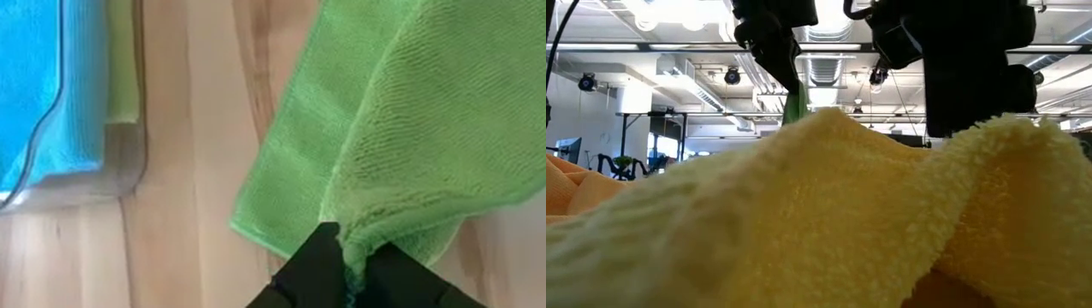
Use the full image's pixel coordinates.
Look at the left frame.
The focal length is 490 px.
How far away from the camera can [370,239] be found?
9.4cm

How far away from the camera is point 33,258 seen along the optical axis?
34.3cm

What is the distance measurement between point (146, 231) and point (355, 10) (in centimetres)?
18.6

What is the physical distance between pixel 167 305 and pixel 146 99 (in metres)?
0.134

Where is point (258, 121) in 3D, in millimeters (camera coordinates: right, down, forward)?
(-8, -20, 300)

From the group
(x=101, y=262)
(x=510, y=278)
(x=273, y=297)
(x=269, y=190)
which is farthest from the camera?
(x=101, y=262)

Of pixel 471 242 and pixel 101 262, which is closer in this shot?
pixel 471 242

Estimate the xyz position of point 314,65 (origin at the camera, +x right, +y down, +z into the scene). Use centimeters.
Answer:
(2.4, -4.9, 27.3)

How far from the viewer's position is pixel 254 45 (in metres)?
0.307

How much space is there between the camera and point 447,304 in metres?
0.066

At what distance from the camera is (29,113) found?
318 millimetres

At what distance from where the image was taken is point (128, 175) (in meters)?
0.323

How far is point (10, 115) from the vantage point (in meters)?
0.322

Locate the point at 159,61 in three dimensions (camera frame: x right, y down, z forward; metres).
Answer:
(-0.075, -0.061, 0.328)

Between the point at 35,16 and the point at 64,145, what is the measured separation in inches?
4.30

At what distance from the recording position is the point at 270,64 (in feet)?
0.989

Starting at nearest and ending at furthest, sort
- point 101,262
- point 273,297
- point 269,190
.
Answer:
point 273,297 < point 269,190 < point 101,262

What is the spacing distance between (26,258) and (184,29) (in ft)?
0.632

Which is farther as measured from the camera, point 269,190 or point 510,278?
point 269,190

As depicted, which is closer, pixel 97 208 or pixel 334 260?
pixel 334 260

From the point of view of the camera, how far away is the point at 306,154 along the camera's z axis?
0.271m

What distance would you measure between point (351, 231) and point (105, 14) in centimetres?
25.8

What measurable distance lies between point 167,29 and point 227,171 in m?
0.105
